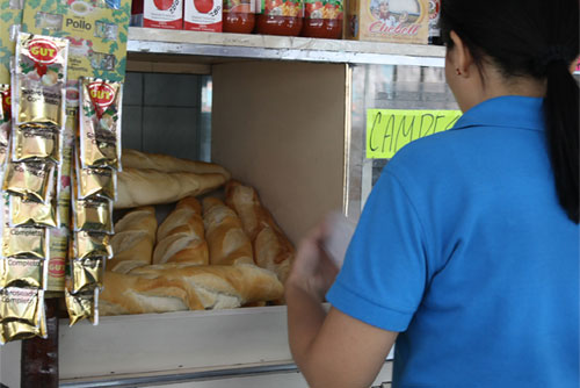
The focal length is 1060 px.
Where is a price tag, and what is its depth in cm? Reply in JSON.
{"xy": [403, 128], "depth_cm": 205.6}
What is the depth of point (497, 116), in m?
1.36
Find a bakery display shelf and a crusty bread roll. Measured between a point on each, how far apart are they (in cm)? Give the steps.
Bakery display shelf: at (278, 48), depth ≈ 189.4 cm
Crusty bread roll: at (187, 288), depth ≈ 196.7 cm
Offset in the image plane ≈ 46.8 cm
Depth offset = 196.7 - 189.4 = 7.3 cm
Distance = sqrt(offset in the image plane^2 + depth offset^2) = sqrt(46.8^2 + 7.3^2) = 47.4 cm
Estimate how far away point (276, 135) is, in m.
2.33
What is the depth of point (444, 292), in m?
1.34
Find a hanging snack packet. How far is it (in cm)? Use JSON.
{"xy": [40, 80], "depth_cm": 165.0}
